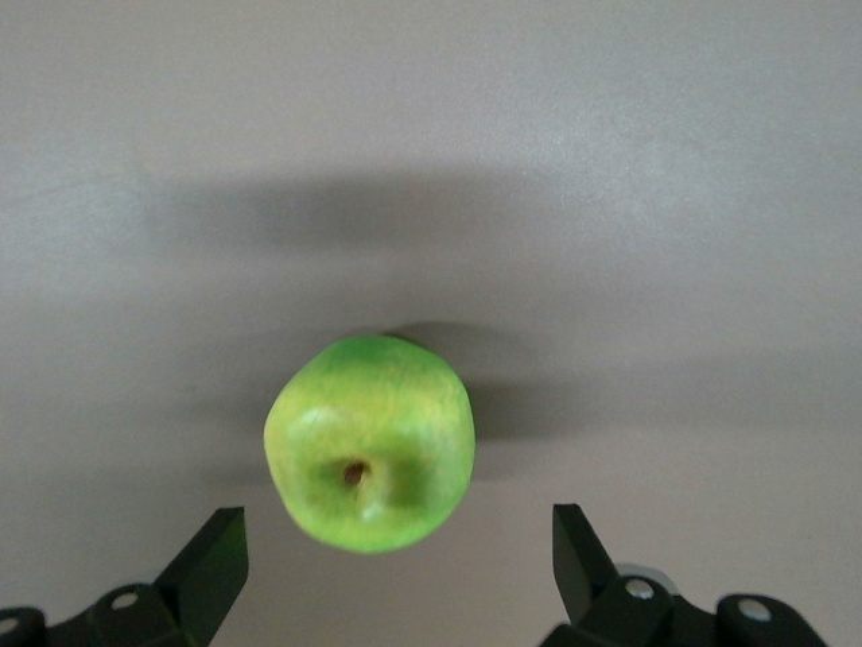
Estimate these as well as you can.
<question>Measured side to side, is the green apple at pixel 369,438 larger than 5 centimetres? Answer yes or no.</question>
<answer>Yes</answer>
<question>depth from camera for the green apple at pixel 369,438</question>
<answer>Roughly 18.0 centimetres.</answer>
